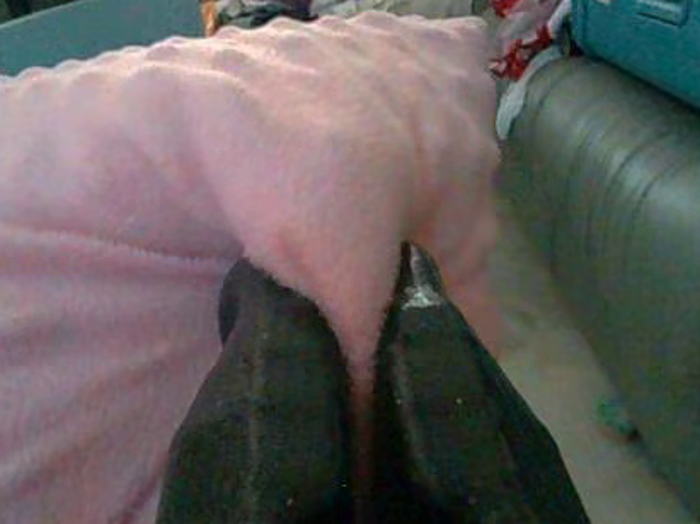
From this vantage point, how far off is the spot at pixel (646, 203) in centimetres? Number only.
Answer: 71.5
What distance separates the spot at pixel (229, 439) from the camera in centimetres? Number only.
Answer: 6.0
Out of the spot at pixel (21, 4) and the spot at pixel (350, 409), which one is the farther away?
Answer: spot at pixel (21, 4)
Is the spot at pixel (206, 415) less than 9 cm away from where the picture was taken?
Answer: Yes.
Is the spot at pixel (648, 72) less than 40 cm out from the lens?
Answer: No.
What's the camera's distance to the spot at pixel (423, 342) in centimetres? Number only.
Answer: 7.0
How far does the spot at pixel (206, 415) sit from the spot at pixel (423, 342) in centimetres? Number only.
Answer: 2.2
